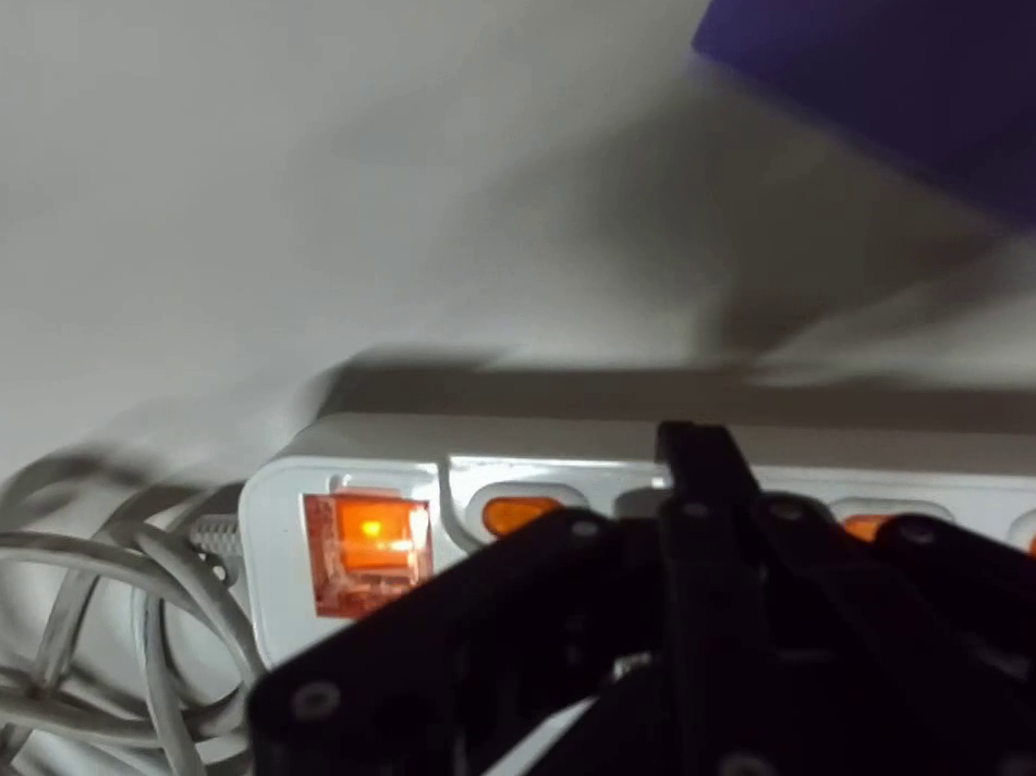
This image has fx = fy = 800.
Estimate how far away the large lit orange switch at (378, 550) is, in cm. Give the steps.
True size ≈ 3.3 cm
Edges: (309, 557), (432, 546)
Apparent size = √((432 - 309)² + (557 - 546)²) = 123 px
Depth = focal length × true size / apparent size = 800 × 3.3 / 123 = 21.5 cm
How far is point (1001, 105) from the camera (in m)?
0.191
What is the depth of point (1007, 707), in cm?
7.7
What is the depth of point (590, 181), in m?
0.210
